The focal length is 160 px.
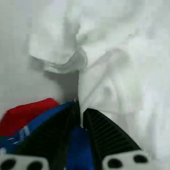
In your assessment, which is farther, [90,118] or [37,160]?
[90,118]

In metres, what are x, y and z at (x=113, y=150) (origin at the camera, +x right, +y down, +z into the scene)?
(0.015, 0.034, 0.083)

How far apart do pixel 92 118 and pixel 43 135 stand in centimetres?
3.6

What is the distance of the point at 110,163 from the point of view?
0.076m

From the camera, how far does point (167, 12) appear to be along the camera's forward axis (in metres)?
0.187

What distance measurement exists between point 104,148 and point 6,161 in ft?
0.157

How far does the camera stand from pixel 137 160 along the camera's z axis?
0.261 ft

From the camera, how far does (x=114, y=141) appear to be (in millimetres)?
91

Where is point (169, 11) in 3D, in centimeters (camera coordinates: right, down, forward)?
(9.9, -8.6, 18.8)

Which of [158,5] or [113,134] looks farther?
[158,5]

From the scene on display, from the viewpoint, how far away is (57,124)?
10.6cm

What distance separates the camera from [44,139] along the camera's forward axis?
9.2cm

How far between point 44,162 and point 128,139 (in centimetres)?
4.7

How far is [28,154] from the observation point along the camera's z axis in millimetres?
80

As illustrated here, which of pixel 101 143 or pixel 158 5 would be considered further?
pixel 158 5

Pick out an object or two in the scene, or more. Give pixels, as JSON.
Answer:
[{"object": "white shirt", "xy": [124, 60]}, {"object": "blue shirt", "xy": [78, 145]}]

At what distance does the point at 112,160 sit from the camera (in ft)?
0.254

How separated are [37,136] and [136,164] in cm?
5.5
